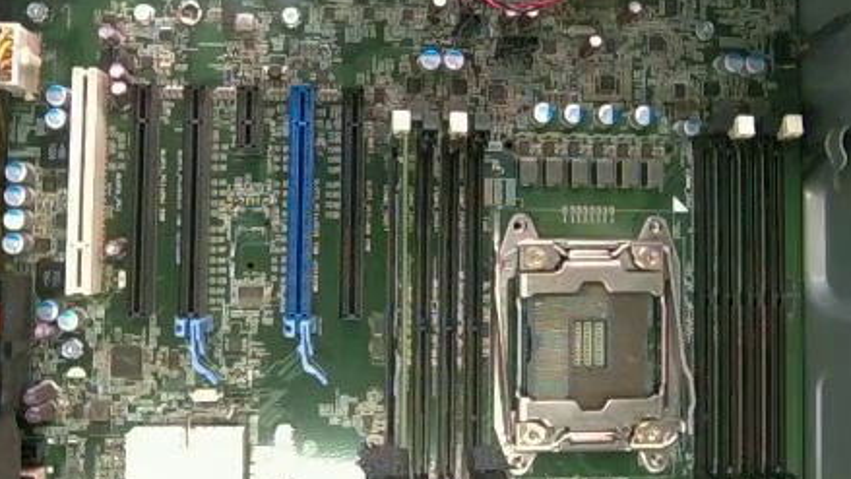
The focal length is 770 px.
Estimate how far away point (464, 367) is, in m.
0.304
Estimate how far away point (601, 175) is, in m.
0.306
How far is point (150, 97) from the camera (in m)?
0.294
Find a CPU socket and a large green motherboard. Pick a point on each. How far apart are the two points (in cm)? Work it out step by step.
CPU socket: pixel (590, 353), depth ≈ 30.6 cm
Large green motherboard: pixel (241, 441), depth ≈ 29.3 cm
Offset in the image plane ≈ 14.1 cm
Depth offset = 30.6 − 29.3 = 1.3 cm
Total distance = √(offset in the image plane² + depth offset²) = √(14.1² + 1.3²) = 14.2 cm
